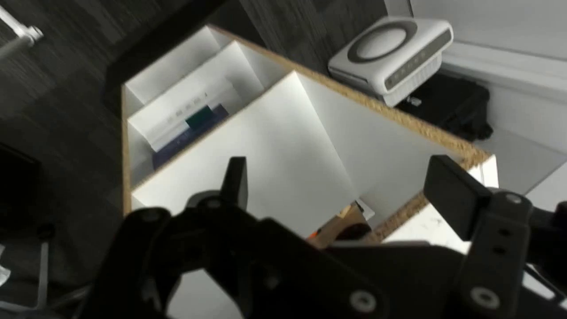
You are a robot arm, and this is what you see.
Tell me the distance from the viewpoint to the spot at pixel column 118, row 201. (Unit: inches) 57.8 inches
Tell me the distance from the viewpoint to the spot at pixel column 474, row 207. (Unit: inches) 4.6 inches
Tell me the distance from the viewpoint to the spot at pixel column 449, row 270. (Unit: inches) 3.3 inches
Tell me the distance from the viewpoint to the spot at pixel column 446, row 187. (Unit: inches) 5.4 inches
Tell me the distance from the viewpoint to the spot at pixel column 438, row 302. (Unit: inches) 2.9 inches
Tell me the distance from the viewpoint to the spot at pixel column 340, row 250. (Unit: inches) 3.6 inches
